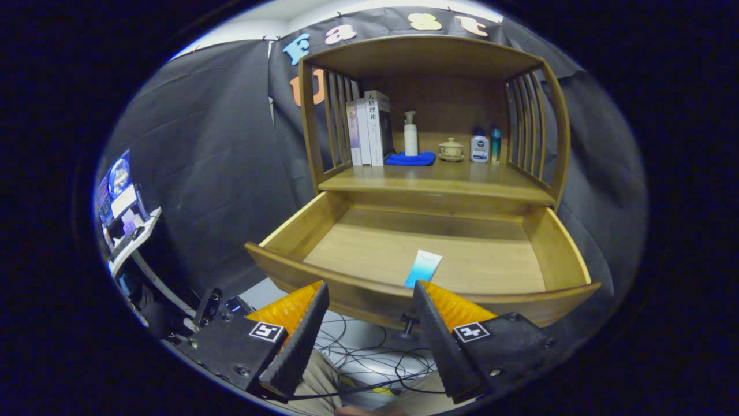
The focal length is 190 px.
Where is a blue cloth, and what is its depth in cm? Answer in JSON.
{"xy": [424, 159], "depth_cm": 51.7}
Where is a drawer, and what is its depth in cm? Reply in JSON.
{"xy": [350, 240], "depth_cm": 40.4}
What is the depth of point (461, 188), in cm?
32.6
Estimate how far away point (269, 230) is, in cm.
108.9
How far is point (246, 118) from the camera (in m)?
0.783
